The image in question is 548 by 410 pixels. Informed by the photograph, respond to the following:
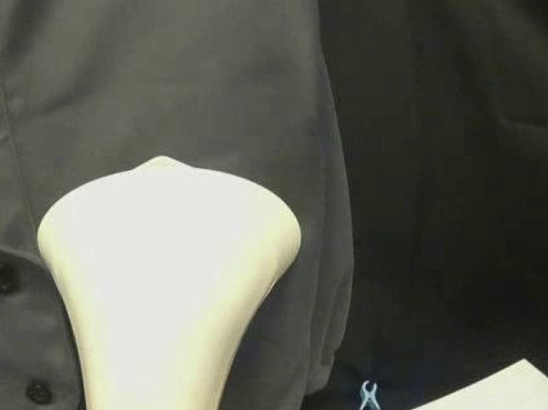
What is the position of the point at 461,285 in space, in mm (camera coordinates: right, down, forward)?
(535, 224, 1039)

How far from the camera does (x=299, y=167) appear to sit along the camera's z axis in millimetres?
216

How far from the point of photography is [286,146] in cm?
20.9

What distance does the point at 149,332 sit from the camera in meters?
0.12

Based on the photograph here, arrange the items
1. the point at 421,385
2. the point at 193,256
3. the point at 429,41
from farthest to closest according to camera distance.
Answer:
1. the point at 421,385
2. the point at 429,41
3. the point at 193,256

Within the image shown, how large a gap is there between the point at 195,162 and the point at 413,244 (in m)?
0.98

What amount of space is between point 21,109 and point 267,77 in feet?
0.40

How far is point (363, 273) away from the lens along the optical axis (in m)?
1.12

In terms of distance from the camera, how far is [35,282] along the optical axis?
170 mm

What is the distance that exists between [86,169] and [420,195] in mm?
982

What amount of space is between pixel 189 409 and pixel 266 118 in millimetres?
153

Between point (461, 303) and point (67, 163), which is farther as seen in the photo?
point (461, 303)

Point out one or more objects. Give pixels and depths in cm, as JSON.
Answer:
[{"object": "garment steamer", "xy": [162, 326], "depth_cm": 11.7}]

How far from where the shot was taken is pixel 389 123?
39.88 inches

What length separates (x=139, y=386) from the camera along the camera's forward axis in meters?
0.10

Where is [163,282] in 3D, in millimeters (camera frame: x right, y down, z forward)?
(-34, 28, 125)

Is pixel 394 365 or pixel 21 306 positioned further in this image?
pixel 394 365

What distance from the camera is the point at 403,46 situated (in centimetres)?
94.9
